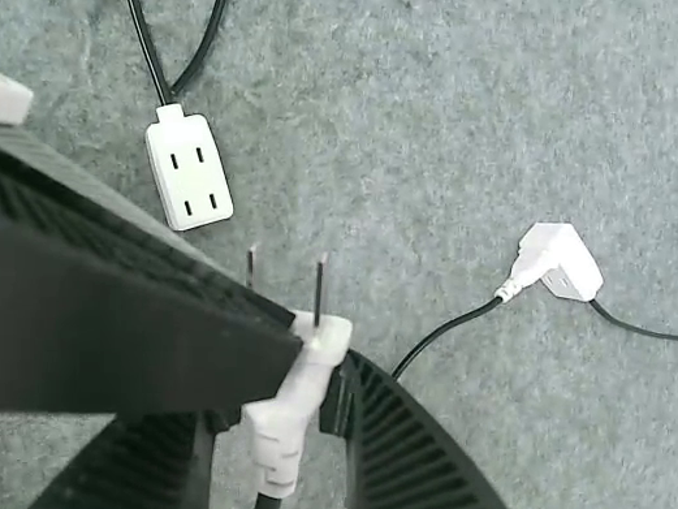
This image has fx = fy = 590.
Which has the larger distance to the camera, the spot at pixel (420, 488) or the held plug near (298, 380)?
The held plug near (298, 380)
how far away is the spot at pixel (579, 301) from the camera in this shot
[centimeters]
38.5 cm
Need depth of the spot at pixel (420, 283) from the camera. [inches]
13.3 in
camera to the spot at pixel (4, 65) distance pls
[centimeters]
25.3 cm
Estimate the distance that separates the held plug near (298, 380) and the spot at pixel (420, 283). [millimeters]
233 mm
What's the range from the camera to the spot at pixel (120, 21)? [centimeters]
27.1 cm
